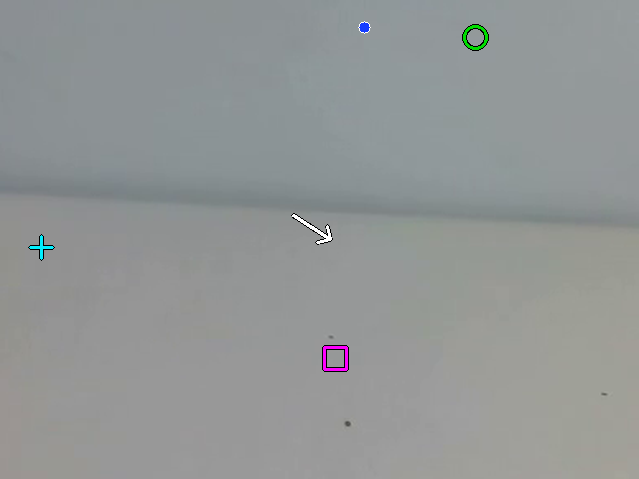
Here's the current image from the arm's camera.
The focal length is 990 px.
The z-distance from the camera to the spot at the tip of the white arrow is 28.6 inches.
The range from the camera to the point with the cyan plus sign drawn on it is 27.8 inches.
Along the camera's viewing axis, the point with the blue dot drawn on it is 28.4 inches out.
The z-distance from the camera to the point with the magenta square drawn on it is 21.7 inches.
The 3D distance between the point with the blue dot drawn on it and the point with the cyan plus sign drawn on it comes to 10.9 inches.
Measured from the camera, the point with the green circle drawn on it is 28.2 inches away.
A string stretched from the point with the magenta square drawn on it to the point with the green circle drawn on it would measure 11.3 inches.
